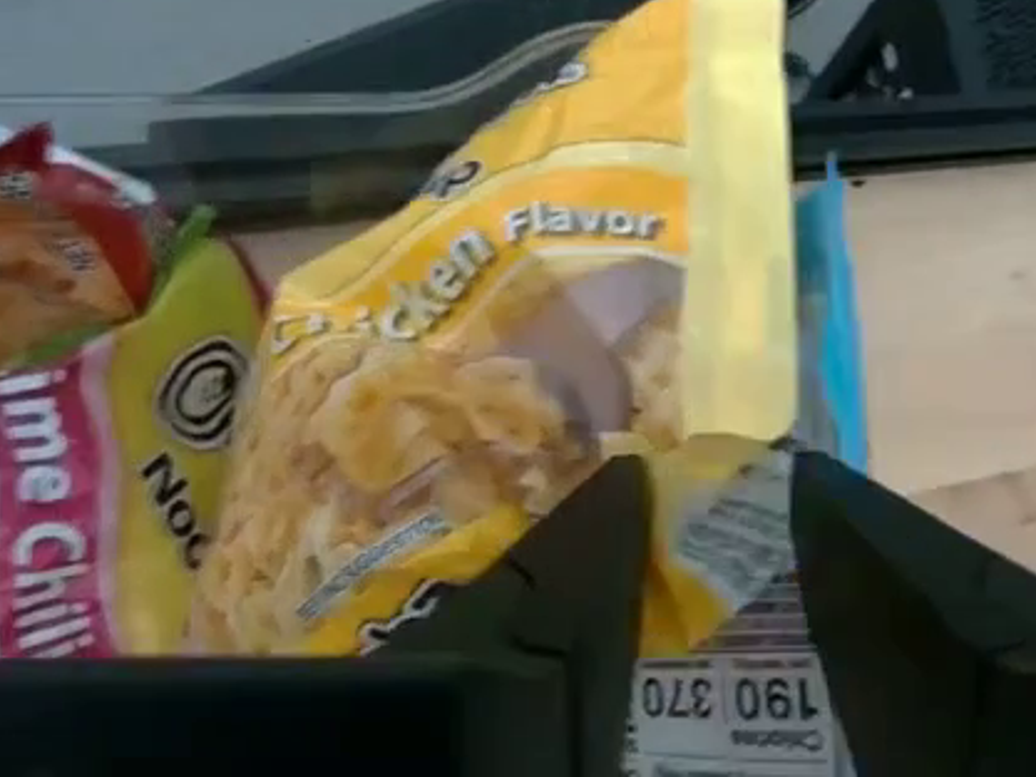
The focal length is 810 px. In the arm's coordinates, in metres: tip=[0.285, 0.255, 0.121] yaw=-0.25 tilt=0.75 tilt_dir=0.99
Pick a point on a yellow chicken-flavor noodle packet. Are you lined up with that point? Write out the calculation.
Yellow chicken-flavor noodle packet: pixel (505, 390)
Going straight down, the gripper lands at: (709, 478)
Error right in the picture ~ -0.027 m
Error up in the picture ~ 0.013 m
Picture right, in the arm's axes = (cos(yaw), sin(yaw)) = (cos(-0.25), sin(-0.25)) = (0.969, -0.247)
Picture up, in the arm's axes = (-sin(yaw), cos(yaw)) = (0.247, 0.969)
Move = error right * picture right + error up * picture up = -0.027 * (0.969, -0.247) + 0.013 * (0.247, 0.969) = (-0.023, 0.019) m
New position = tip + move = (0.285, 0.255) + (-0.023, 0.019) = (0.262, 0.274) m
Length of the move = sqrt((-0.023)**2 + 0.019**2) = 0.030 m
Lined up (within 0.02 m)? 0.030 >= 0.02, so no
